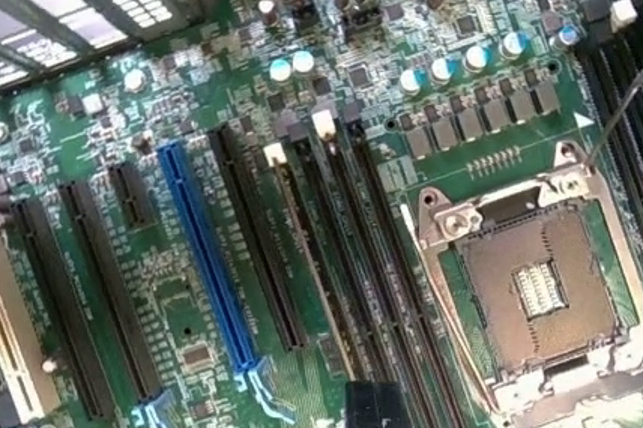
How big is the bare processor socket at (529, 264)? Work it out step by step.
True span ≈ 8.3 cm
Edges: (503, 187), (574, 391)
Span in pixels = √((574 - 503)² + (391 - 187)²) = 216 px
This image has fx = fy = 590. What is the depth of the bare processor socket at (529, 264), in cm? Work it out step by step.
Distance = focal length · true span / span in pixels = 590 · 8.3 / 216 = 22.7 cm
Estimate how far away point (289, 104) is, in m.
0.231
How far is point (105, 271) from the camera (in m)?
0.227
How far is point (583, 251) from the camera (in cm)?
22.7
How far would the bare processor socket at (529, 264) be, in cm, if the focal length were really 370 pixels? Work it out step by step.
Distance = focal length · true span / span in pixels = 370 · 8.3 / 216 = 14.2 cm
